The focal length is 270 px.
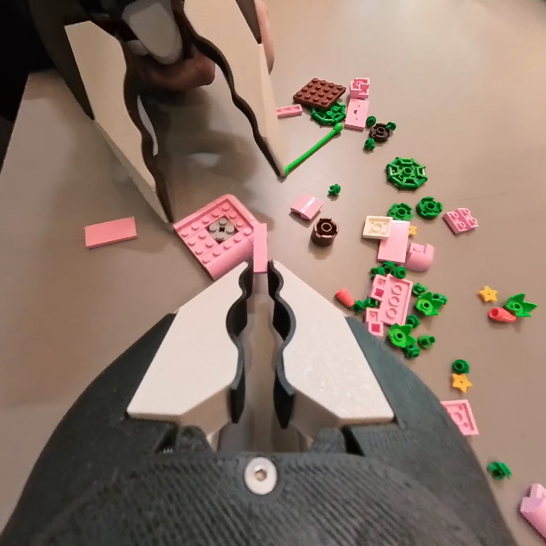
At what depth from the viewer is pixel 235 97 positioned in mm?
154

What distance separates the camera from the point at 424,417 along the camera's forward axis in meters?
0.06

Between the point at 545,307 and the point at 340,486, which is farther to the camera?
the point at 545,307

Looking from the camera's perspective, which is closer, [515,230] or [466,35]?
[515,230]

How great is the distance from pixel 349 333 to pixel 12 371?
18.0 centimetres

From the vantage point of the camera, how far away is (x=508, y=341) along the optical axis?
16.4cm

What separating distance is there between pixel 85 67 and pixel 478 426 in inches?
10.84

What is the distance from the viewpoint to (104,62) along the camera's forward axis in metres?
0.14

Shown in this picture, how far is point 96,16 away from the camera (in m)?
0.14

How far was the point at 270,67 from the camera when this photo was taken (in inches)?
7.25

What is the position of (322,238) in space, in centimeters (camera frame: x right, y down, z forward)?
(3.0, -2.1, 17.7)

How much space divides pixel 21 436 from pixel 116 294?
8.3cm

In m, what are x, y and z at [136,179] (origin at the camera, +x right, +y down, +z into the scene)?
(-0.083, -0.055, 0.164)

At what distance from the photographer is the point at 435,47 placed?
0.28 metres

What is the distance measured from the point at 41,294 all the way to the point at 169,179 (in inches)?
4.41

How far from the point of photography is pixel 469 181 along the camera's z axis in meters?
0.21

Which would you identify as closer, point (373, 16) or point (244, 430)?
point (244, 430)

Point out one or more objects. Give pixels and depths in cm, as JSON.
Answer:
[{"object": "brown plate", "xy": [319, 93], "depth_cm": 23.5}, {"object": "narrow pink tile", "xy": [259, 248], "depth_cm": 15.6}]
